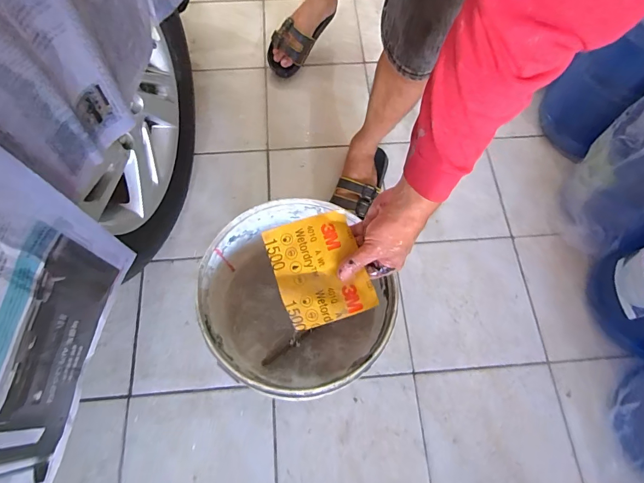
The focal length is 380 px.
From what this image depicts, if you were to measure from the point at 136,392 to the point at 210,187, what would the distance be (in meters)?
0.505

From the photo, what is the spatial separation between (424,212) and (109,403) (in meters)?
0.743

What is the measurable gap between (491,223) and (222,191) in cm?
70.9

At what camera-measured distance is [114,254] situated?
62.3cm

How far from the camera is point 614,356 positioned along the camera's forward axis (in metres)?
0.808

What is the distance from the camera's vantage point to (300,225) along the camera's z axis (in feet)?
1.650

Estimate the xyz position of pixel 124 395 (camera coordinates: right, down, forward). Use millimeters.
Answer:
(-411, 319, 791)

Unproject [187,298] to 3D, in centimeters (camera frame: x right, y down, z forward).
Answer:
(-31.6, 13.4, 89.1)

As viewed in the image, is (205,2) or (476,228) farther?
(205,2)

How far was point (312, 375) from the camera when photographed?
0.654 metres

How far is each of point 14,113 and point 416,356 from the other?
0.794 metres

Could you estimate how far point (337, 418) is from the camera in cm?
78.9

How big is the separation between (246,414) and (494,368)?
1.777 ft

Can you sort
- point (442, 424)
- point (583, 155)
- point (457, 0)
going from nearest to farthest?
point (457, 0) → point (442, 424) → point (583, 155)

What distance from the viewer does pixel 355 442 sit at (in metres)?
0.770

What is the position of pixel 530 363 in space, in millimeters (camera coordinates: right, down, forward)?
(460, 269, 838)

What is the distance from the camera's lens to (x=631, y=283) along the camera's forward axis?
76.9cm

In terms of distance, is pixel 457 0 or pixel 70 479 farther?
pixel 70 479

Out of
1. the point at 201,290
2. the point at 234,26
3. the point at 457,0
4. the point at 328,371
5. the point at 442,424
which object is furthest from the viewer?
the point at 234,26

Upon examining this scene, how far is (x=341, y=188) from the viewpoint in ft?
3.098

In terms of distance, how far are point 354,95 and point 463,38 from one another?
0.822m

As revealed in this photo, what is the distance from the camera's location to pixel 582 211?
845 mm

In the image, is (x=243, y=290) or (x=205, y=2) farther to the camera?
(x=205, y=2)
